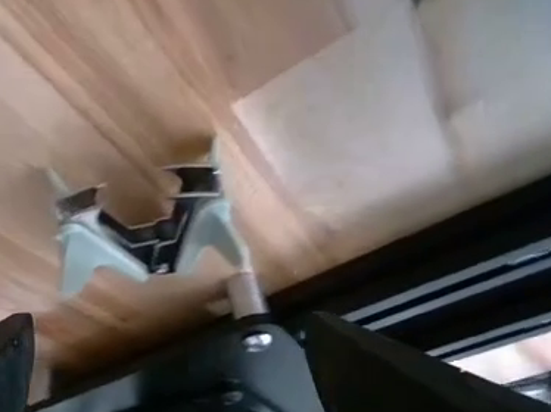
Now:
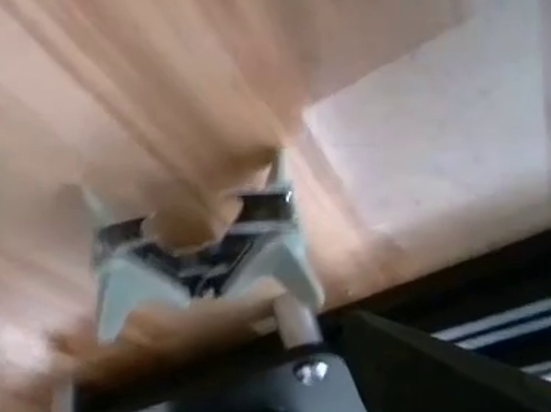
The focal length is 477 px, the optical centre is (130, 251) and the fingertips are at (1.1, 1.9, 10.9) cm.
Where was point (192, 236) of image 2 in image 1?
[146, 216]
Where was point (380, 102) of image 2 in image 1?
[295, 98]
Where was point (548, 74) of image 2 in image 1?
[428, 74]
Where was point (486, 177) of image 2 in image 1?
[397, 165]
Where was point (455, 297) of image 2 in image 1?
[383, 273]
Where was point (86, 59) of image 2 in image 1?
[49, 59]
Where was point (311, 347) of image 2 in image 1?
[256, 318]
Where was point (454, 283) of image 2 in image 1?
[382, 260]
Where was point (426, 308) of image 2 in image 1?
[360, 282]
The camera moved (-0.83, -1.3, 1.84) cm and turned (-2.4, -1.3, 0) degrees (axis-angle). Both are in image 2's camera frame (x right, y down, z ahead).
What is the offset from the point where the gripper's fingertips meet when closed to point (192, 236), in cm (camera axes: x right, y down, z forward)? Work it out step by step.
Same point in image 1: (146, 216)
Lens distortion: small
Corrected for the turn = (146, 216) rotated by (2.4, 1.3, 0) degrees = (157, 196)
Parallax in y = 196 - 236 = -40 px
Pixels from centre = 196 - 251 = -55 px
Depth = (focal length × move down - pixels from centre × move ahead) / parallax = (477 × (-1.3) - (-55) × 1.84) / (-40) = (-620.1 - (-101.2)) / (-40) = -518.9 / (-40) = 13.0 cm
Right of the camera = (x - centre x) × depth / focal length = (192 - 130) × 13.0 / 477 = 1.7 cm
Down from the camera = (y - centre y) × depth / focal length = (236 - 251) × 13.0 / 477 = -0.4 cm
From the fingertips = (right, down, depth) - fingertips = (1.7, -0.4, 13.0) - (1.1, 1.9, 10.9) = (0.6, -2.3, 2.1) cm
Is that point where the fingertips would close? no
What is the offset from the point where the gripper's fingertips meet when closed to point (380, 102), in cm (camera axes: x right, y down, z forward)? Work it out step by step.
Same point in image 1: (295, 98)
Lens distortion: small
Corrected for the turn = (295, 98) rotated by (2.4, 1.3, 0) degrees = (310, 74)
Parallax in x = 310 - 380 = -70 px
Pixels from centre = 310 - 130 = 180 px
Depth = (focal length × move right - pixels from centre × move ahead) / parallax = (477 × (-0.83) - 180 × 1.84) / (-70) = (-395.91 - 331.2) / (-70) = -727.11 / (-70) = 10.4 cm
Right of the camera = (x - centre x) × depth / focal length = (380 - 130) × 10.4 / 477 = 5.5 cm
Down from the camera = (y - centre y) × depth / focal length = (102 - 251) × 10.4 / 477 = -3.2 cm
From the fingertips = (right, down, depth) - fingertips = (5.5, -3.2, 10.4) - (1.1, 1.9, 10.9) = (4.4, -5.1, -0.5) cm
Is that point where the fingertips would close? no
